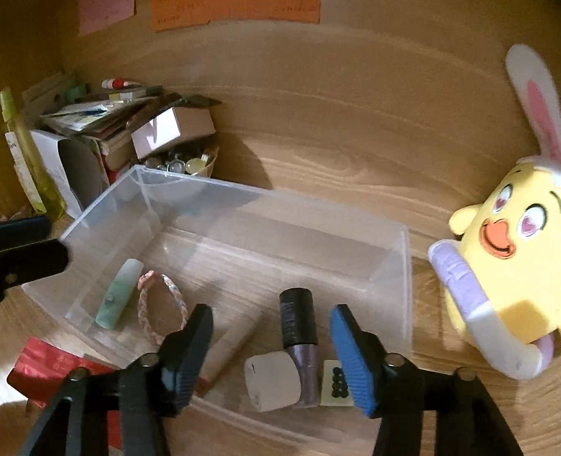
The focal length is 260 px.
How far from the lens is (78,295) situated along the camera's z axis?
0.550 feet

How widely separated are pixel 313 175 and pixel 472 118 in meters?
0.193

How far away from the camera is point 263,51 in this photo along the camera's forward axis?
217 mm

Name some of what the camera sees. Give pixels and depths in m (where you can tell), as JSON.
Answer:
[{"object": "dark-capped purple bottle", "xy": [298, 325], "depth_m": 0.169}, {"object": "clear plastic storage bin", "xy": [403, 262]}, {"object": "small white die", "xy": [335, 384], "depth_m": 0.146}]

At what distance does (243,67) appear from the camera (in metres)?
0.236

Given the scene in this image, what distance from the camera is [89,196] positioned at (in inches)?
9.72

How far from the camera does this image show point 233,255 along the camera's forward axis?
0.248 metres

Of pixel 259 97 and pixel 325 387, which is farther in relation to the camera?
pixel 259 97

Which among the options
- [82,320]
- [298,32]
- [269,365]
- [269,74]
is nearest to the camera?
[269,365]

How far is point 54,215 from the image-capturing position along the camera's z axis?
26.9 centimetres

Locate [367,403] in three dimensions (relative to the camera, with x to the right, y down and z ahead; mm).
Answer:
(27, 52, 61)

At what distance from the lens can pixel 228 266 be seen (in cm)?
23.8

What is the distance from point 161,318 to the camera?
0.630 ft

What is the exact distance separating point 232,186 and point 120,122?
6.61 inches

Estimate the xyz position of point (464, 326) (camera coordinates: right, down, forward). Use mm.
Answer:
(150, 76, 157)

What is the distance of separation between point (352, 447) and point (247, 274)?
174 millimetres

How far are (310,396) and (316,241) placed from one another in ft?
0.412

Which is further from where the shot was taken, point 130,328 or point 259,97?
point 259,97
